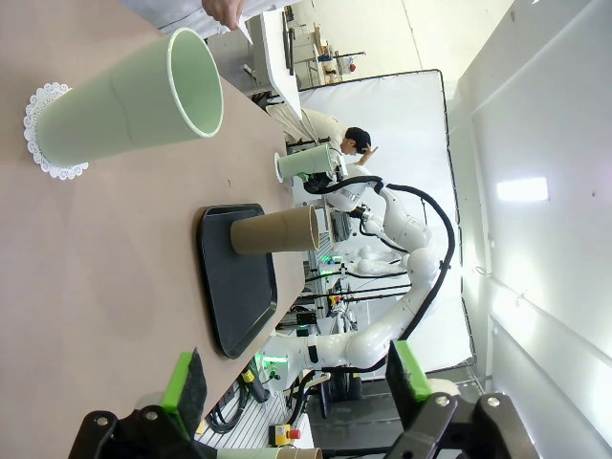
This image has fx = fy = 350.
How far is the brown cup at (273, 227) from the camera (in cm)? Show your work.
Actual size ~ 6.9 cm
Edges: (272, 213), (276, 251)
Size in the image = sqrt((276 - 272)**2 + (251 - 213)**2) = 38 px
Depth = focal length * actual size / size in the image = 350 * 6.9 / 38 = 63.6 cm
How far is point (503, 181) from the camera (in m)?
3.154
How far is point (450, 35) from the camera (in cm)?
347.2
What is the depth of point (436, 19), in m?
3.424
